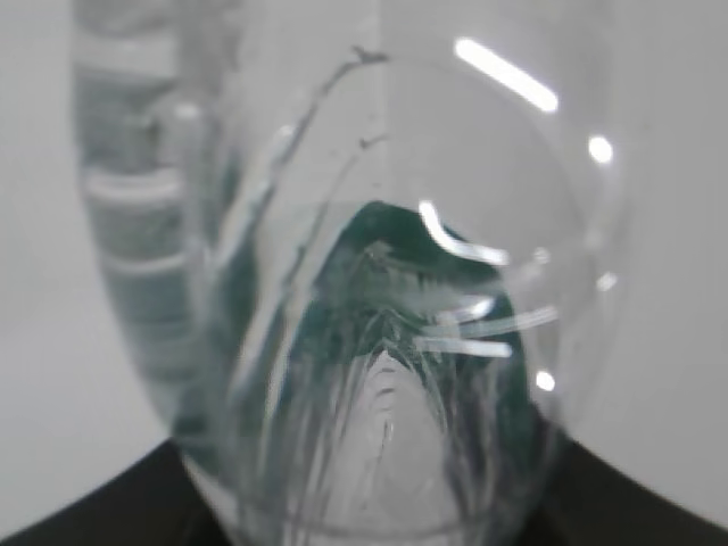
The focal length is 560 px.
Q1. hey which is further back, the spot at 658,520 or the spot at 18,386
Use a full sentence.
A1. Measured from the camera, the farther of the spot at 658,520 and the spot at 18,386 is the spot at 18,386.

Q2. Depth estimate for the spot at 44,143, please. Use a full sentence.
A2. In camera coordinates, the spot at 44,143 has a depth of 0.268 m.

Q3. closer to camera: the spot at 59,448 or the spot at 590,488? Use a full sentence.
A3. Of the spot at 59,448 and the spot at 590,488, the lower depth value goes to the spot at 590,488.

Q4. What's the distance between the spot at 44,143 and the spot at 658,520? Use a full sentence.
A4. The spot at 44,143 and the spot at 658,520 are 0.289 m apart.

